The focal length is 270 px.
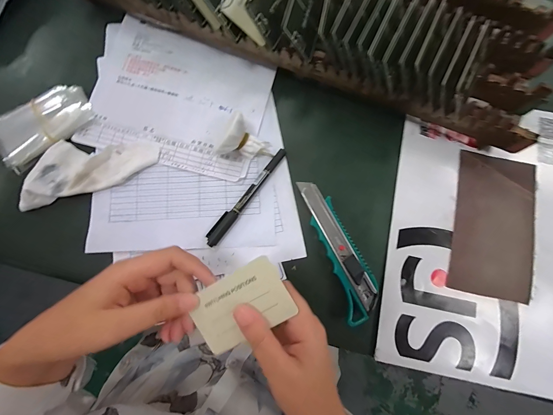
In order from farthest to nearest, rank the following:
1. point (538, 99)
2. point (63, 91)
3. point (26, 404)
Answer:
point (63, 91) > point (538, 99) > point (26, 404)

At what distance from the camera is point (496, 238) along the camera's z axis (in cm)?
29.7

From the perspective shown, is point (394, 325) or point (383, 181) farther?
point (383, 181)

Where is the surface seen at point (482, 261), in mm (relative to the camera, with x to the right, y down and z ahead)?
(227, 60, 294)

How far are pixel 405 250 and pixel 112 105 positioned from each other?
38.9 cm

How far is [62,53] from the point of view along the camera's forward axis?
1.140 ft

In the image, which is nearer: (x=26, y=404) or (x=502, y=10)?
(x=26, y=404)

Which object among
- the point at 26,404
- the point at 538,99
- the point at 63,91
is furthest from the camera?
the point at 63,91

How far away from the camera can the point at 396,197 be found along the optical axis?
0.313 metres

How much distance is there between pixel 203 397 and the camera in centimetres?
32.8

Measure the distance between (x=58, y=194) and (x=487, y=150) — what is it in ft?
1.655

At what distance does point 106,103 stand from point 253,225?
236 mm

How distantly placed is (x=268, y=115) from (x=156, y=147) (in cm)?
14.1

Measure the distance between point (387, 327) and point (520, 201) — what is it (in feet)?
0.706

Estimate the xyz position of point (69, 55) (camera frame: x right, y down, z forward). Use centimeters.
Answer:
(-26.9, -19.8, 34.6)

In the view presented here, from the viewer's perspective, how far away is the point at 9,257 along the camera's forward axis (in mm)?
1272

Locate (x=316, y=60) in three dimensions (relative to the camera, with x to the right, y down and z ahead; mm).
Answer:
(44, -161, 292)

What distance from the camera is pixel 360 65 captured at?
0.270 meters

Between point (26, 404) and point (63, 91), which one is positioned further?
point (63, 91)

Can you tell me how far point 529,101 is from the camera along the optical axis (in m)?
0.292

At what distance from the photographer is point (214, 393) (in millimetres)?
329

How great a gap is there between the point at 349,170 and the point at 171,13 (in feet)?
0.904

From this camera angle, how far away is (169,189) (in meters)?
0.312
